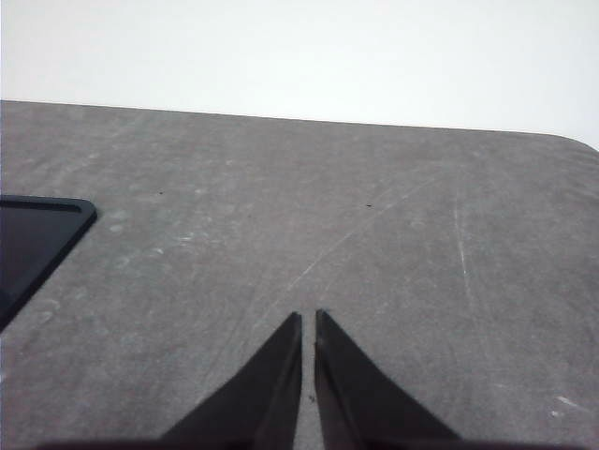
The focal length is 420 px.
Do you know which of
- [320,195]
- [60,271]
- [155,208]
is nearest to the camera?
[60,271]

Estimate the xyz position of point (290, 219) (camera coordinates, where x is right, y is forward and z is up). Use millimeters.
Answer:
(-17, 429, 4)

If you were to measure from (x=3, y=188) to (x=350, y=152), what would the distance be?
416 millimetres

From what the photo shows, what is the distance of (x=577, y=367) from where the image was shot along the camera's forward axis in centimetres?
28.6

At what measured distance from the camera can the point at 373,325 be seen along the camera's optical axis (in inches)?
12.14

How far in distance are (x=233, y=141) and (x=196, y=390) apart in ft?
1.372

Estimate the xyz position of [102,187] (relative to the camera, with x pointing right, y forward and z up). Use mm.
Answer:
(-223, 464, 40)

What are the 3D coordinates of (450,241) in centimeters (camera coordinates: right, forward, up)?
(14.0, 41.4, -1.7)

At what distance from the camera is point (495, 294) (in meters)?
0.347

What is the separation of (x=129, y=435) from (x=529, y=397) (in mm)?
235

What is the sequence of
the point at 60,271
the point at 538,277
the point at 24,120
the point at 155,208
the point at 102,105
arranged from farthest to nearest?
1. the point at 102,105
2. the point at 24,120
3. the point at 155,208
4. the point at 538,277
5. the point at 60,271

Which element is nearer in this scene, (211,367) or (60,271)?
(211,367)

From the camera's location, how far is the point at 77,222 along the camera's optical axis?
38.7 centimetres

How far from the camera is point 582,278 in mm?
374

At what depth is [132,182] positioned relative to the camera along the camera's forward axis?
47.7cm

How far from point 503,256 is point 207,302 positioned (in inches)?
10.65

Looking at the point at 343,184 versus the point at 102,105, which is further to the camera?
the point at 102,105

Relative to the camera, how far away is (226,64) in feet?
2.181

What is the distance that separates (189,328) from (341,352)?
0.722 ft

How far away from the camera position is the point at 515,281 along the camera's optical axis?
1.194 ft

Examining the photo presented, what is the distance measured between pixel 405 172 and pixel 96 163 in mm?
384

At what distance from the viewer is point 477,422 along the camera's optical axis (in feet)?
0.808

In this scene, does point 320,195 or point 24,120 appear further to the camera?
point 24,120
